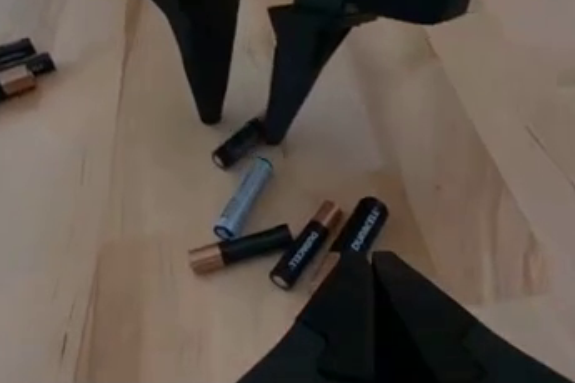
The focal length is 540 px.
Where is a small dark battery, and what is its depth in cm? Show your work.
Position in the image: (242, 142)
Opposite edges: (216, 164), (262, 126)
Apparent span = sqrt((262 - 216)^2 + (164 - 126)^2) = 60 px
Real span ≈ 3.1 cm
Depth = focal length * real span / apparent span = 540 * 3.1 / 60 = 27.9 cm
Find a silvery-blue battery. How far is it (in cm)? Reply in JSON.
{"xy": [254, 180], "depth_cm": 25.0}
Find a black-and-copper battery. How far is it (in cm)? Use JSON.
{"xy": [324, 222], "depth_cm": 22.8}
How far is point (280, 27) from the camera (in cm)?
22.5
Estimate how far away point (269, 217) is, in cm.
24.3
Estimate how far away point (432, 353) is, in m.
0.07
